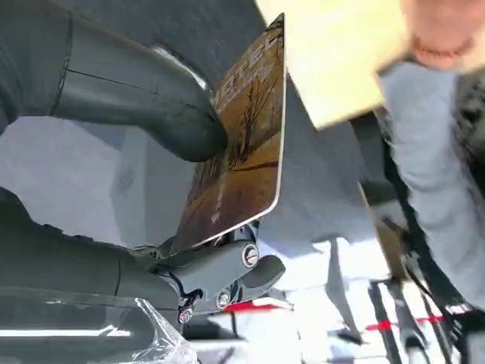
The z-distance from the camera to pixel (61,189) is 181 centimeters.
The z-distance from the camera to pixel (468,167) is 62 centimeters.
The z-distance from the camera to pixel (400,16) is 42 centimeters.
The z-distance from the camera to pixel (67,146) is 151 centimeters.
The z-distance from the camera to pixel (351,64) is 47 centimeters.
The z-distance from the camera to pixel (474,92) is 68 centimeters.
